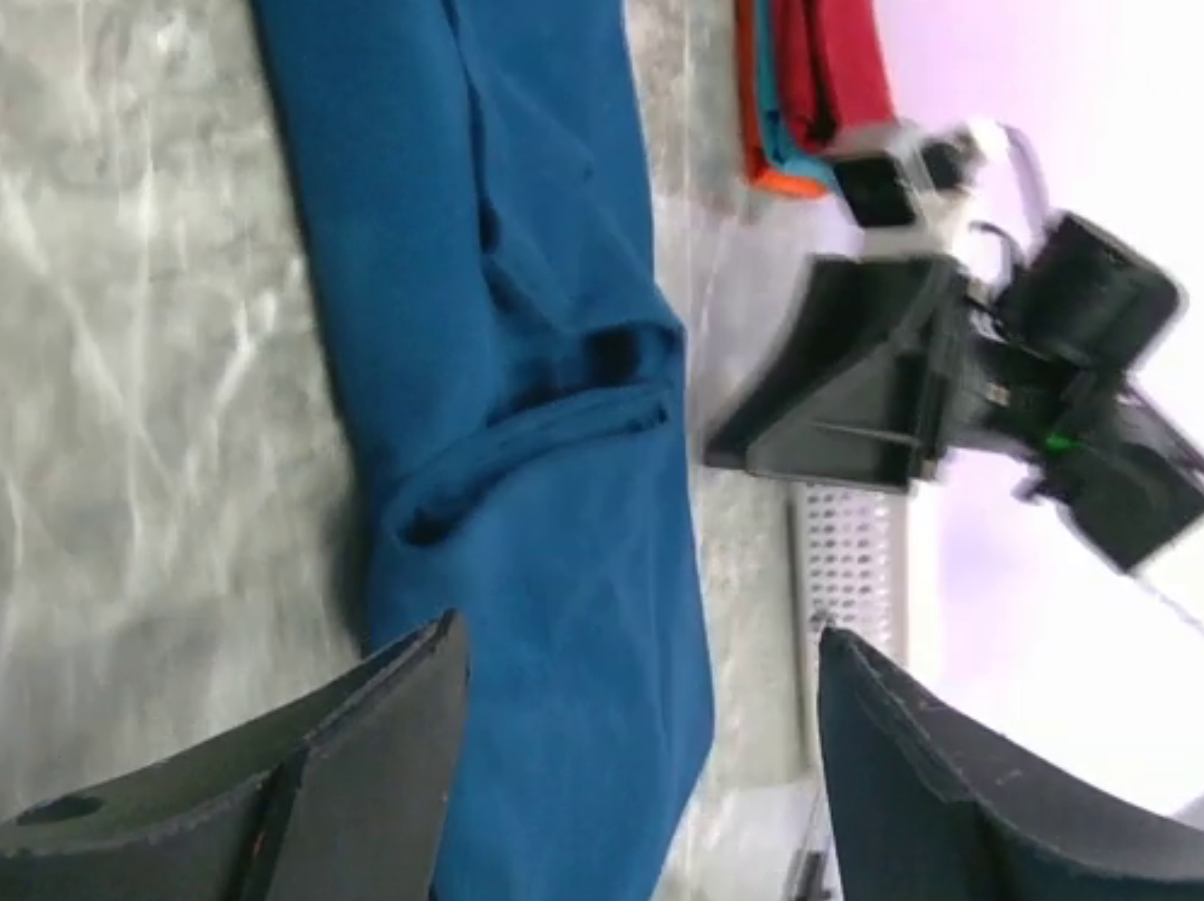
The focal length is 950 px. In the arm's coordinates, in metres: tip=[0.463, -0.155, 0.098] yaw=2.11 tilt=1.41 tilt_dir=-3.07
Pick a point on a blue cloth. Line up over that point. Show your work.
Blue cloth: pixel (451, 83)
Going straight down, the gripper lands at: (233, 650)
Offset right in the picture ≈ 0.008 m
Offset up in the picture ≈ 0.118 m
Picture right, in the arm's axes = (cos(yaw), sin(yaw)) = (cos(2.11), sin(2.11)) = (-0.513, 0.858)
Picture up, in the arm's axes = (-sin(yaw), cos(yaw)) = (-0.858, -0.513)
Move = offset right × picture right + offset up × picture up = 0.008 × (-0.513, 0.858) + 0.118 × (-0.858, -0.513) = (-0.105, -0.054) m
Goal = tip + move = (0.463, -0.155) + (-0.105, -0.054) = (0.358, -0.209) m
Length of the move = √((-0.105)² + (-0.054)²) = 0.118 m
Lined up before moving (within 0.02 m)? 0.118 ≥ 0.02, so no
